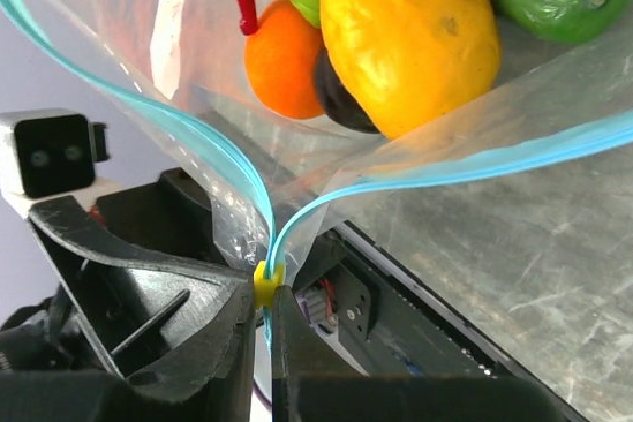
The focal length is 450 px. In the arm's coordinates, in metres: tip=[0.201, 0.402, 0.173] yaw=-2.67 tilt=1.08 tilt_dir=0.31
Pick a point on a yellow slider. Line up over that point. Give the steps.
Yellow slider: pixel (268, 281)
Where the gripper would land: (576, 169)
Gap right in the image ≈ -0.001 m
Gap up in the image ≈ 0.005 m, ignoring height (the point only appears below the landing spot because of the viewpoint)
Image right, in the arm's axes = (cos(yaw), sin(yaw)) = (cos(-2.67), sin(-2.67)) = (-0.891, -0.454)
Image up, in the arm's axes = (-sin(yaw), cos(yaw)) = (0.454, -0.891)
Move = gap right * image right + gap up * image up = -0.001 * (-0.891, -0.454) + 0.005 * (0.454, -0.891) = (0.003, -0.004) m
Goal = tip + move = (0.201, 0.402) + (0.003, -0.004) = (0.204, 0.398) m
Length of the move = sqrt(0.003^2 + (-0.004)^2) = 0.005 m
Lined up to begin with (within 0.02 m)? 0.005 < 0.02, so yes
